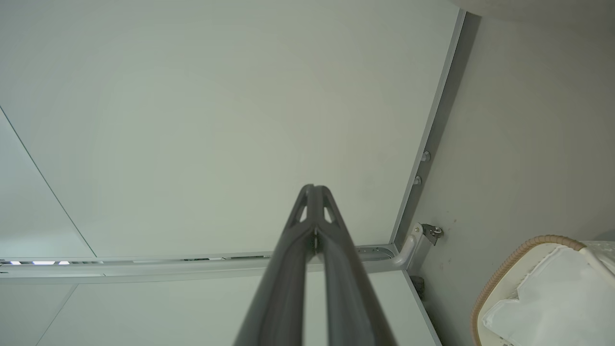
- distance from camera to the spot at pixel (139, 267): 30.7 in.
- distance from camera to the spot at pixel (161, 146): 25.3 in.
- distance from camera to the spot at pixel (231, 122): 25.1 in.
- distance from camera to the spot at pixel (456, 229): 26.9 in.
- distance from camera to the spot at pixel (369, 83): 24.3 in.
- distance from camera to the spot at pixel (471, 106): 24.3 in.
